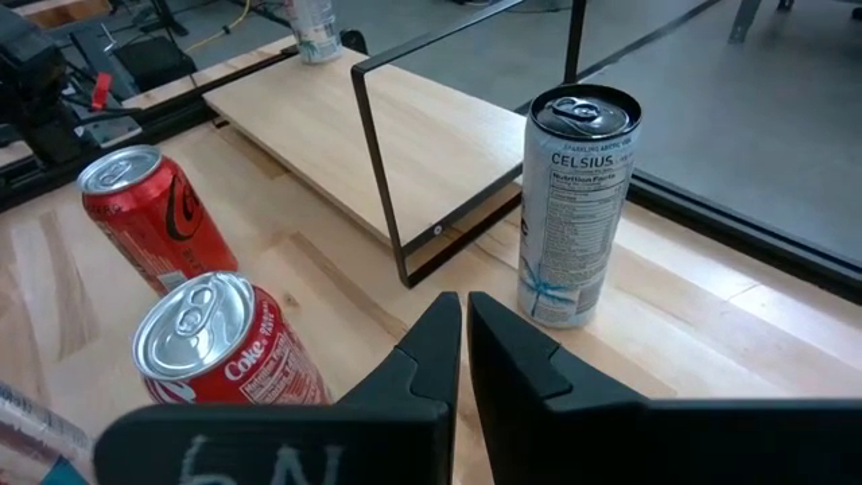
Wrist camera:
- Pushing the red can @ (x=144, y=209) over toward the slim can @ (x=585, y=115): right or left, camera view?
= right
- From the camera's view, can you rule out the slim can @ (x=585, y=115) being to the right of the red can @ (x=144, y=209)?
= no
